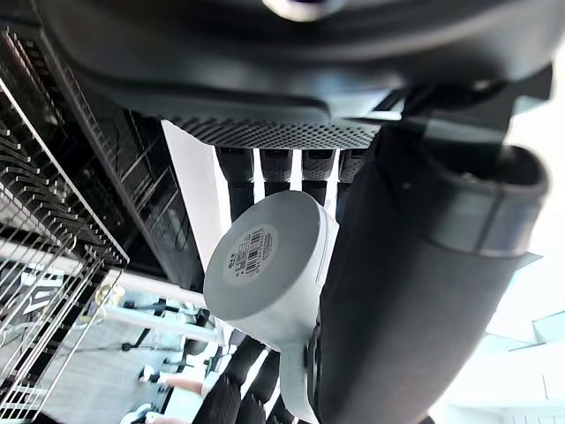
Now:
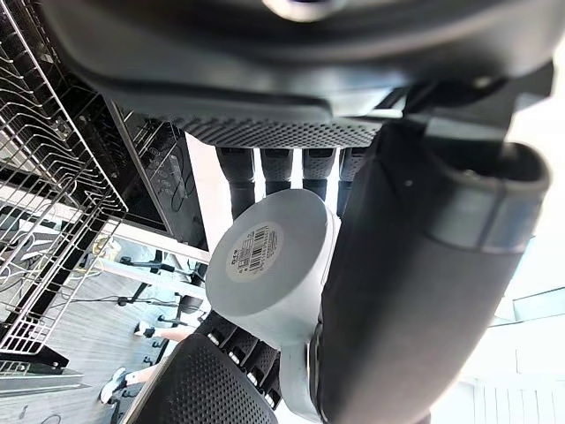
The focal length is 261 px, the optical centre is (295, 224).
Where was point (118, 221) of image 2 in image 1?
[119, 272]
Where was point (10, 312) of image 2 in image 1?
[6, 375]
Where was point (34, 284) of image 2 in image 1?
[32, 344]
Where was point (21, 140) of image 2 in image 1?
[20, 203]
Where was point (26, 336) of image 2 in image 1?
[22, 403]
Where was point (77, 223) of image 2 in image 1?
[77, 278]
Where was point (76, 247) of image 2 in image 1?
[75, 304]
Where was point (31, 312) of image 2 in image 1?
[27, 376]
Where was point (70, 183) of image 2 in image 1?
[70, 239]
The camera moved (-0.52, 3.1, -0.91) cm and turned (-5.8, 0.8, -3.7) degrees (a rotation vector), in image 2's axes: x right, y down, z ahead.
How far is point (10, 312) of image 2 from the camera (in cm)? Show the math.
Same point in image 1: (6, 375)
Lens distortion: too large to triangulate
Depth ≈ 47.3 cm
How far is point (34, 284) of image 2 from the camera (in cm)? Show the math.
Same point in image 1: (32, 344)
Lens distortion: too large to triangulate
Depth ≈ 50.8 cm
